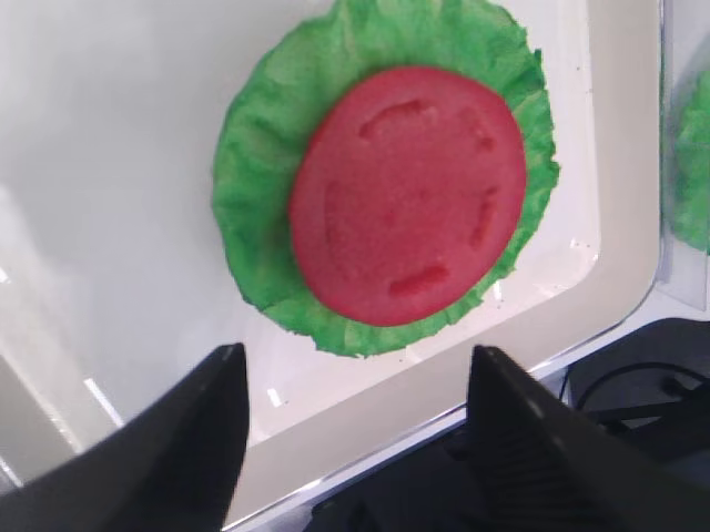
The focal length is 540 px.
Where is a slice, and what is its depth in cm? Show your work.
Location: (407, 196)
Opposite edges: (356, 321), (458, 75)
Size in the image = √((458 - 356)² + (321 - 75)²) = 266 px
Real size ≈ 8.3 cm
Depth = focal length × real size / size in the image = 540 × 8.3 / 266 = 16.8 cm
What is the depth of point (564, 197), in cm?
23.2
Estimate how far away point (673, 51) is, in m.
0.216
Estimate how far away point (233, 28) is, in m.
0.159
